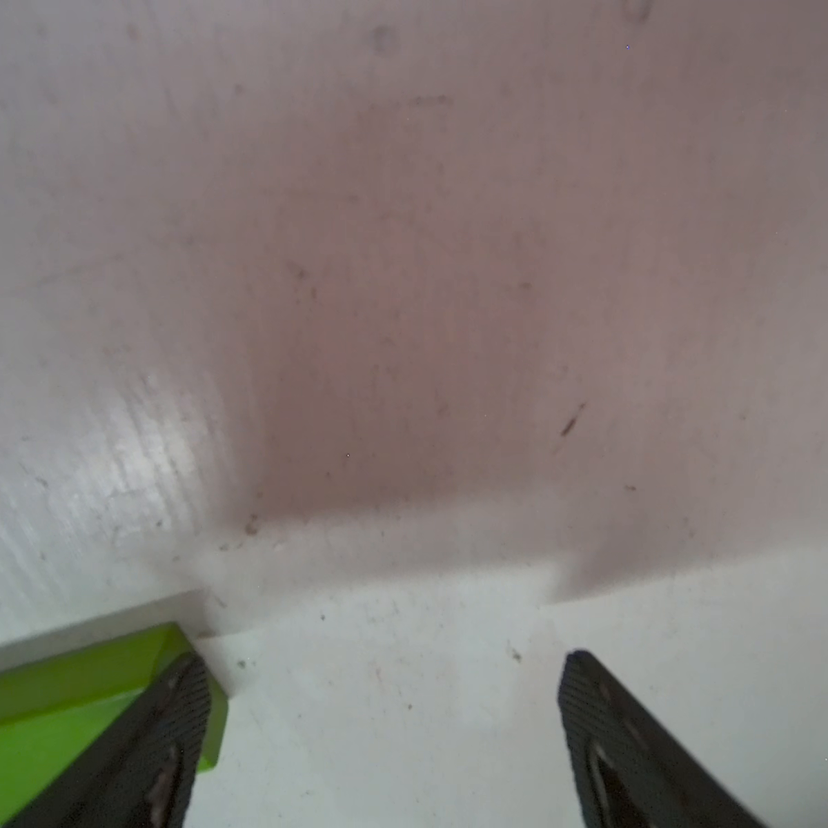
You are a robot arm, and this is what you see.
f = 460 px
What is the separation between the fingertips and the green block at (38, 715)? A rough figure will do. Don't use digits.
three inches
